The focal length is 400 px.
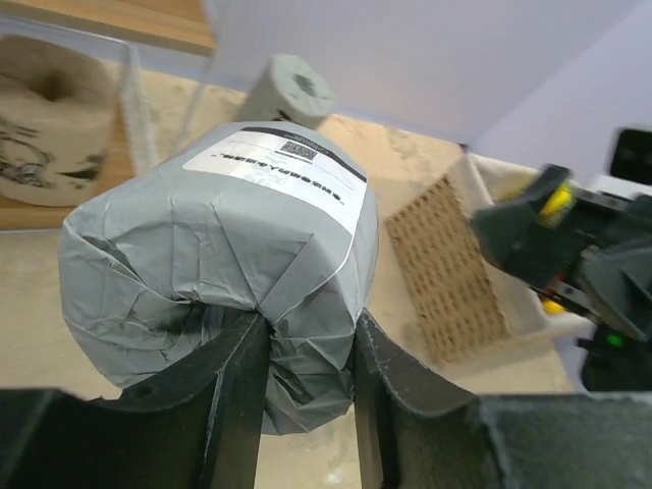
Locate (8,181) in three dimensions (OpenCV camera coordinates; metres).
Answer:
(-0.286, -0.058, 0.346)

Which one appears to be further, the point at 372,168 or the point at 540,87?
the point at 540,87

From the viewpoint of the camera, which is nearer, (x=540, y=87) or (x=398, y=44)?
(x=398, y=44)

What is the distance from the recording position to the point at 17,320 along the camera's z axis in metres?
0.344

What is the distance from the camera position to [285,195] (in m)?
0.129

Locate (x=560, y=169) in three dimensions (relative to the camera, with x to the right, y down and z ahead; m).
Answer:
(0.190, -0.065, 0.327)

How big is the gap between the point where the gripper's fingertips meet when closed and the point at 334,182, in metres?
0.050

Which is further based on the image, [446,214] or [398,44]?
[398,44]

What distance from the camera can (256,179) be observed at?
132 millimetres

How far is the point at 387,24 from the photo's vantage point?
614 mm

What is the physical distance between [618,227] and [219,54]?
54.5 centimetres

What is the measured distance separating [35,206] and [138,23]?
0.803ft

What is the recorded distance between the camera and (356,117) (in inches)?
30.51

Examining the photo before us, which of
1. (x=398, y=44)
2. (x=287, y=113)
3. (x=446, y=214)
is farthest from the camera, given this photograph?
(x=398, y=44)

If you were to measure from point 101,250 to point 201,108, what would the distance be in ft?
1.691

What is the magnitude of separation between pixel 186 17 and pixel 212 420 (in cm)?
27.2

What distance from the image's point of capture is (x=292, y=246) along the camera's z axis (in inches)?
4.59

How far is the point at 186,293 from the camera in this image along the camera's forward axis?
4.63 inches

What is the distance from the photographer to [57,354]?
0.348 meters

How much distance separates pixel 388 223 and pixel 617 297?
0.442 m

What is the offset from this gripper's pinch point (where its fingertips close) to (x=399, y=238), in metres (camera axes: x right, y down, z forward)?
(0.117, -0.039, 0.496)

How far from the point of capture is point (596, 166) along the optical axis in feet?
2.523

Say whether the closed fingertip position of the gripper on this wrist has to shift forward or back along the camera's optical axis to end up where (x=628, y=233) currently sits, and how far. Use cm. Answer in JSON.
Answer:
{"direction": "forward", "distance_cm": 13.5}

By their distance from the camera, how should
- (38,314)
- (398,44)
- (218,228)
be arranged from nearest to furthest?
(218,228) < (38,314) < (398,44)

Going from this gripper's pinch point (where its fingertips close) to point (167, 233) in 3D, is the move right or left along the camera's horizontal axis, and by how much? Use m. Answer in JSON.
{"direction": "left", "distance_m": 0.039}

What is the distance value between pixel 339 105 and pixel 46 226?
20.68 inches

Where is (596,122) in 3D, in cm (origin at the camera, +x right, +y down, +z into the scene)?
(51.8, -24.5, 77.1)
